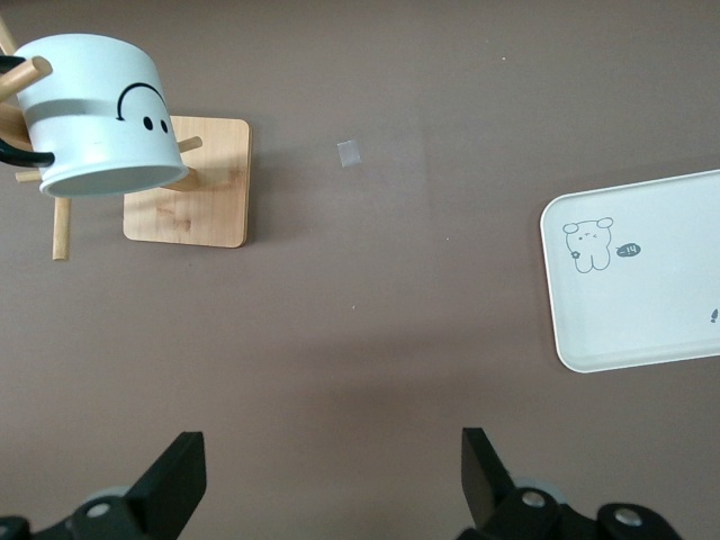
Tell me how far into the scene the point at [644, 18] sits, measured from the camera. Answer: about 50.7 cm
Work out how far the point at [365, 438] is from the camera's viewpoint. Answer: about 56.7 cm
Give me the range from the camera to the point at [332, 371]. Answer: about 56.4 cm
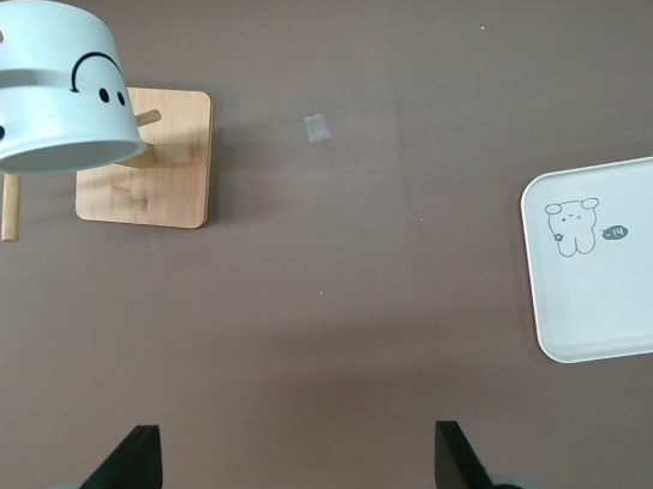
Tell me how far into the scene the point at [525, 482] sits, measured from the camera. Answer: about 54.1 cm
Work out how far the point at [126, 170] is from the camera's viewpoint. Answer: about 56.1 cm
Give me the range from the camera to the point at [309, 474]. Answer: about 56.5 cm
